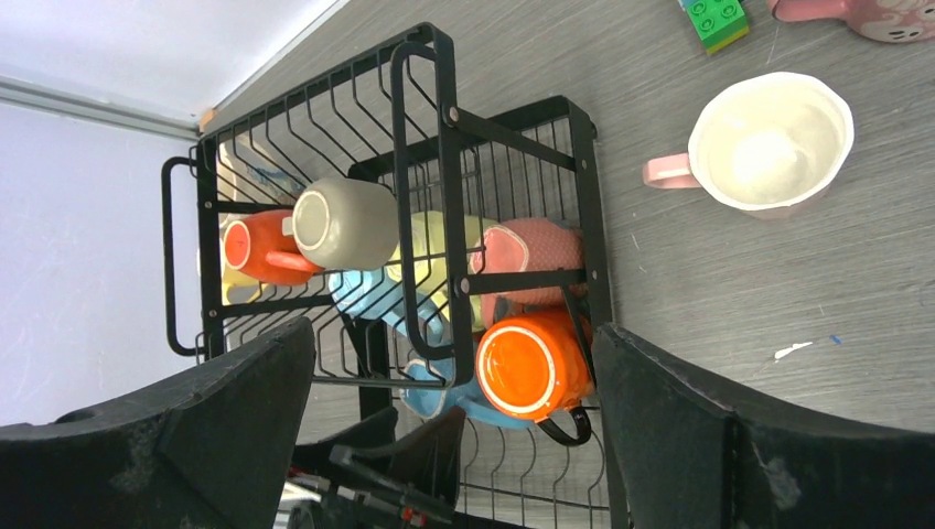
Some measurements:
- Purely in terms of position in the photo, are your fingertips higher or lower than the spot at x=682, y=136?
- Lower
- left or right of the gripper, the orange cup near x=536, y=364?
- Right
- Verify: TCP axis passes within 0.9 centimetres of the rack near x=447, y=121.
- Nope
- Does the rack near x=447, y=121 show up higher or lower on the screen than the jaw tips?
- Higher
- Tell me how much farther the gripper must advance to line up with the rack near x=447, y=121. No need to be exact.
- Roughly 15 centimetres
